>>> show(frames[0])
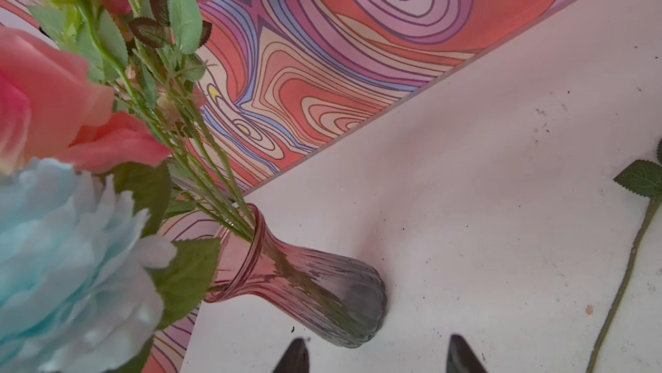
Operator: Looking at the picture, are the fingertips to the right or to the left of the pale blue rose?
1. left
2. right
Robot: 2
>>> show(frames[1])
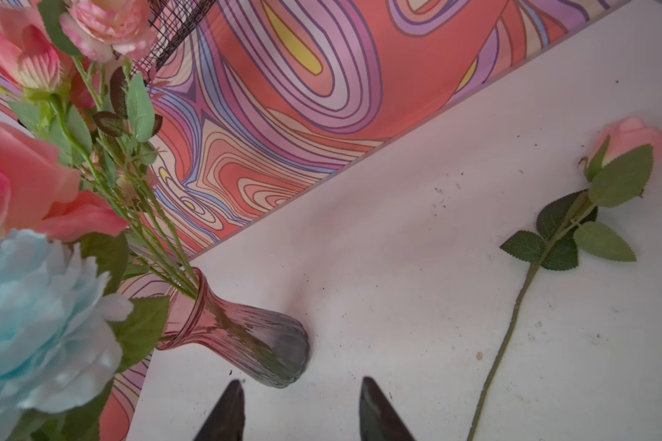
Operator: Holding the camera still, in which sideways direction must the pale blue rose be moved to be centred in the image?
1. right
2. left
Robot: 1
